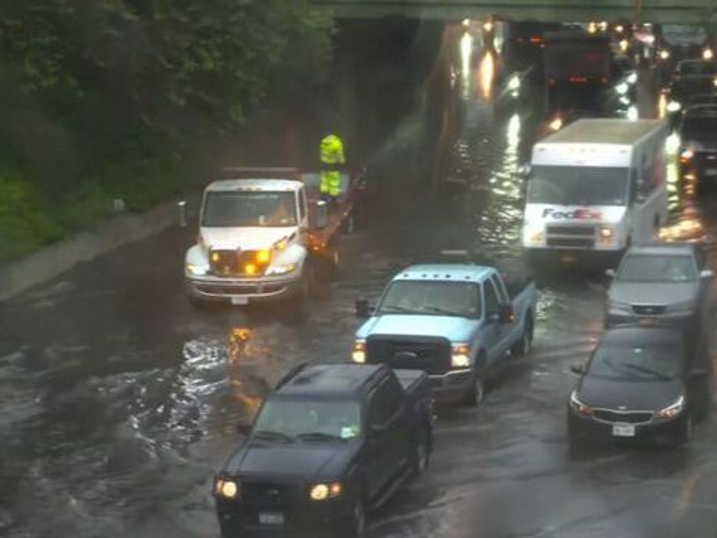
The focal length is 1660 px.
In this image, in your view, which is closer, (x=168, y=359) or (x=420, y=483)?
(x=420, y=483)

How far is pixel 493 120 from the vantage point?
5599cm

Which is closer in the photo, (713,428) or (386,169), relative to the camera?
(713,428)

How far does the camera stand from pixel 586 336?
981 inches

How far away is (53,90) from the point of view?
1164 inches

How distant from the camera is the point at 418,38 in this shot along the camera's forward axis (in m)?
61.8

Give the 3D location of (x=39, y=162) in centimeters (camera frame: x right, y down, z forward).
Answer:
(-586, -196, 3058)

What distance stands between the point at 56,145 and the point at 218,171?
10882 millimetres

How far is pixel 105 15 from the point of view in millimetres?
25970

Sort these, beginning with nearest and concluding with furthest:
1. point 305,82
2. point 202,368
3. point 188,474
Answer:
point 188,474 < point 202,368 < point 305,82

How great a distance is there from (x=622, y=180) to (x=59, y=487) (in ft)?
49.6

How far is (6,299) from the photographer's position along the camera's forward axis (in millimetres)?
26752

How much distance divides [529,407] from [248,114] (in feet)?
72.5

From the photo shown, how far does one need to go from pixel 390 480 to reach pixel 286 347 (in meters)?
7.64

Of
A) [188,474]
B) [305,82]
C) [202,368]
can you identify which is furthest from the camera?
[305,82]

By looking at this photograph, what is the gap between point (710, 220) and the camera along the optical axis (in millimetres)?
35488

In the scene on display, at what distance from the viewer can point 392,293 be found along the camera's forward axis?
2214 cm

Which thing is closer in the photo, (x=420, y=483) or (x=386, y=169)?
(x=420, y=483)

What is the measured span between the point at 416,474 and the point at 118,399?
17.1ft

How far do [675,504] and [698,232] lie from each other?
58.6ft

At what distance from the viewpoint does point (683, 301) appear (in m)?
23.9

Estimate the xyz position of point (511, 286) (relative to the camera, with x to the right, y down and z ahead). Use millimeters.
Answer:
(2180, 245, 23588)

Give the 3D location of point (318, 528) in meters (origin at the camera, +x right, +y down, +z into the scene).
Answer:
(-0.37, 2.39, 15.34)
